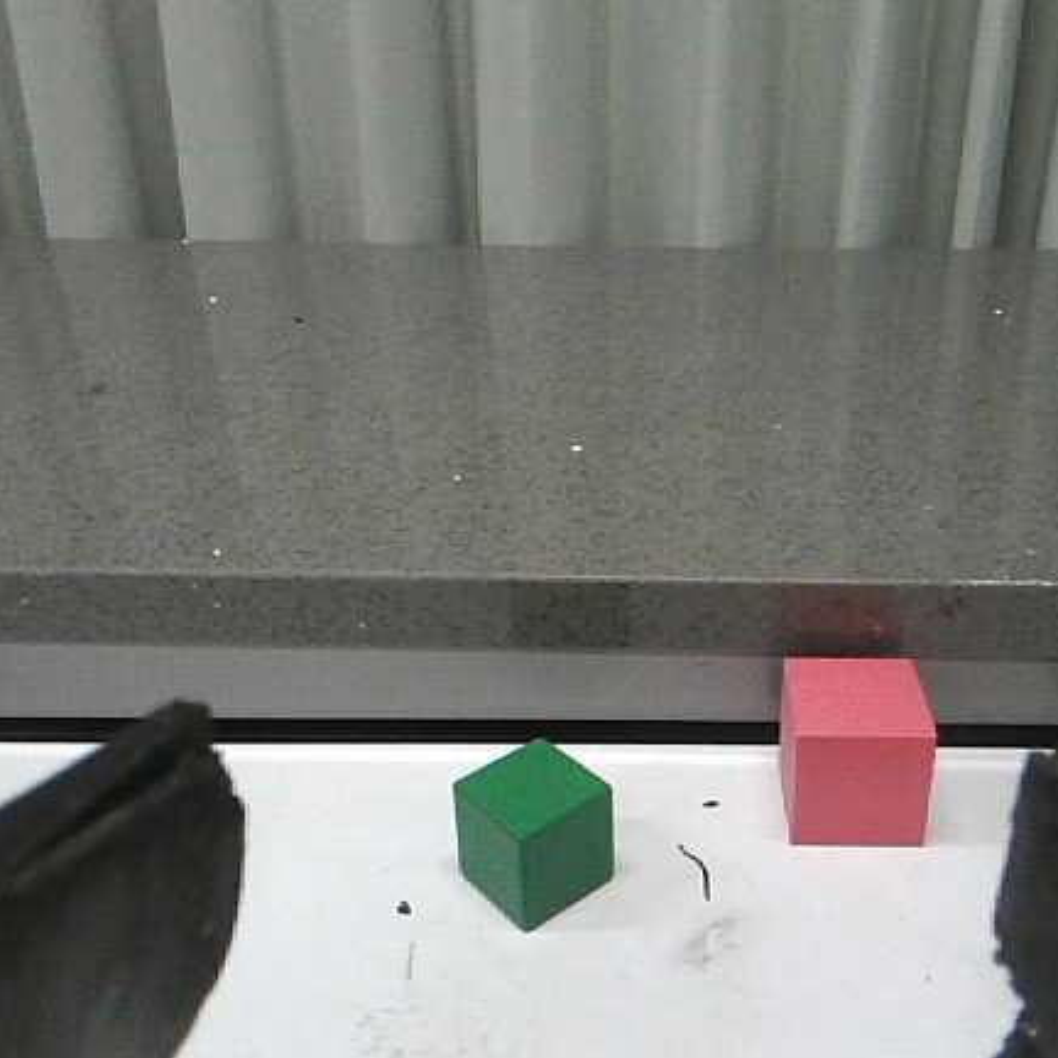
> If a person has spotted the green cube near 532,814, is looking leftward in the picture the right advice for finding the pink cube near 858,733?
no
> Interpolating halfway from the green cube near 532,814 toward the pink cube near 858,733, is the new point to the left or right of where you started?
right
